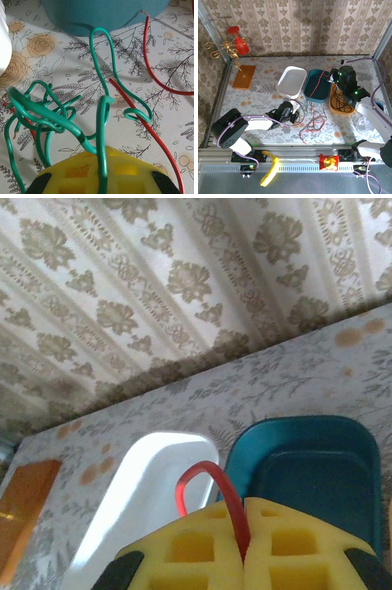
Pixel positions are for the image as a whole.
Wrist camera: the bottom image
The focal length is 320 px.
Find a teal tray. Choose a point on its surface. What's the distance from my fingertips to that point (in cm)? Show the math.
Where the fingertips would meet: at (243, 515), depth ≈ 9.3 cm
Teal tray: at (318, 467), depth ≈ 37.5 cm
Forward = object depth − fingertip depth = 37.5 − 9.3 = 28.2 cm
Right of the fingertips ≈ 9.3 cm
Down from the fingertips ≈ 5.2 cm
Distance = √(forward² + right² + down²) = √(28.2² + 9.3² + 5.2²) = 30.1 cm
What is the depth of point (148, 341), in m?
0.555
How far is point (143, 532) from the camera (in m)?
0.441
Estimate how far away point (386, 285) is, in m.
0.477
